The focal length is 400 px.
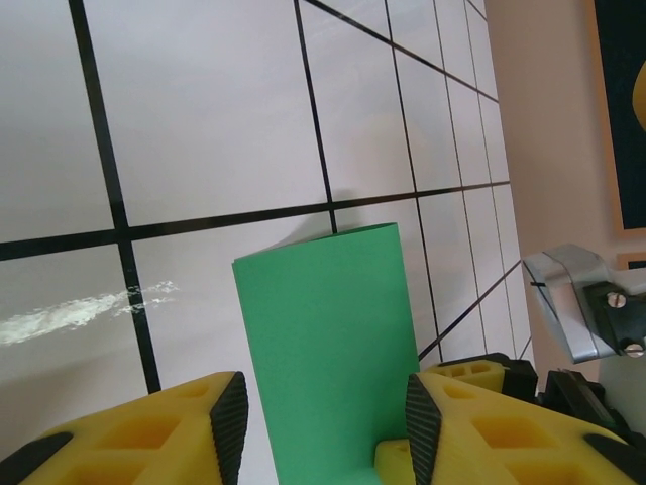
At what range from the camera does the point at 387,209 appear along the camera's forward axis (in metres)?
0.23

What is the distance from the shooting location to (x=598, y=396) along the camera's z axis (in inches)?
7.14

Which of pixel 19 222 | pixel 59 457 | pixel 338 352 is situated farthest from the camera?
pixel 338 352

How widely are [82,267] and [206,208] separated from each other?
0.141 ft

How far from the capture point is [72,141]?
101 millimetres

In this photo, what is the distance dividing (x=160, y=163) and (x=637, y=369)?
196 mm

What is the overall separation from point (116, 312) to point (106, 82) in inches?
2.50

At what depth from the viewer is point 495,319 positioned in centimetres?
38.9

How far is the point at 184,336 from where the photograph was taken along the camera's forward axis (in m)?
0.12

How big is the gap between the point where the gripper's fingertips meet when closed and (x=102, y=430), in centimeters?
4.7

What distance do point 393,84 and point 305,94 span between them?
0.10 meters

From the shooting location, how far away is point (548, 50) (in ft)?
1.69

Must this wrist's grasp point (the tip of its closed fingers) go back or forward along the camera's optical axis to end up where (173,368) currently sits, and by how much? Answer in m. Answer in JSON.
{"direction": "forward", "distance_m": 0.024}

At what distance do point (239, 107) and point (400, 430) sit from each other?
16.0 centimetres

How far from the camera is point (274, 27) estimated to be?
169mm

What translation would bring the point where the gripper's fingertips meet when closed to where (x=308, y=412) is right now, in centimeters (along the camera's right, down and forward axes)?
(-0.7, 3.3, 6.6)

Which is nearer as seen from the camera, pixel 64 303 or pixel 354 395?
pixel 64 303

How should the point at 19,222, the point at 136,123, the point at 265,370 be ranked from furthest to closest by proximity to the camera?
1. the point at 265,370
2. the point at 136,123
3. the point at 19,222

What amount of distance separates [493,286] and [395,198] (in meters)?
0.21

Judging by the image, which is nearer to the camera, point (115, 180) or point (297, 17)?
point (115, 180)

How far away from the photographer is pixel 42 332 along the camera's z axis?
0.303ft

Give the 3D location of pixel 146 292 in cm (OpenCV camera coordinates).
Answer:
(-5.0, 1.4, 11.3)

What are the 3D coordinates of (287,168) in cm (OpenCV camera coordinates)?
(-1.4, -3.2, 16.7)

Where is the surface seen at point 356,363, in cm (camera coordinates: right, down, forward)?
(1.6, 5.2, 17.5)

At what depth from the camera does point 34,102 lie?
0.314 ft

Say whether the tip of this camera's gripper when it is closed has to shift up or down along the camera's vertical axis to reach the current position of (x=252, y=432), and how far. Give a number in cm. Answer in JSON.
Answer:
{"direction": "down", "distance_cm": 3.1}

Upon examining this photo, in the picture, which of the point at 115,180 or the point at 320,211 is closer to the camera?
the point at 115,180
